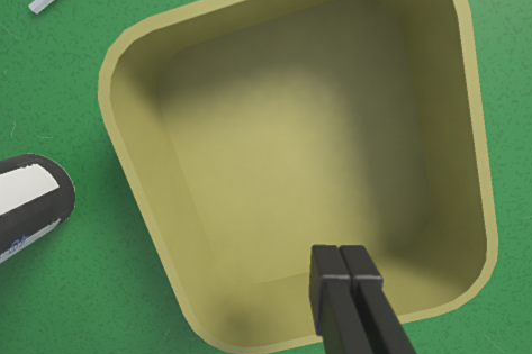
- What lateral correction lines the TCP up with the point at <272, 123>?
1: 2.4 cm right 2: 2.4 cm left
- 2
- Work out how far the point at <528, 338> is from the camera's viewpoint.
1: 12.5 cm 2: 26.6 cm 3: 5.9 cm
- 2
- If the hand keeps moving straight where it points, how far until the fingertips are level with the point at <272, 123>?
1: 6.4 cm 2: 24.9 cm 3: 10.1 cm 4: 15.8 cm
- 3
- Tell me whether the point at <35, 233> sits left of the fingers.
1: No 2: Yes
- 2
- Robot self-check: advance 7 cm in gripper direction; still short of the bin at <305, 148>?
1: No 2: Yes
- 2
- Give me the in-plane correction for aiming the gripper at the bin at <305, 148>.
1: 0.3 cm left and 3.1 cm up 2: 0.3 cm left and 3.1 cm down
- 1
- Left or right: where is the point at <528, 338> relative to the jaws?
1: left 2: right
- 2
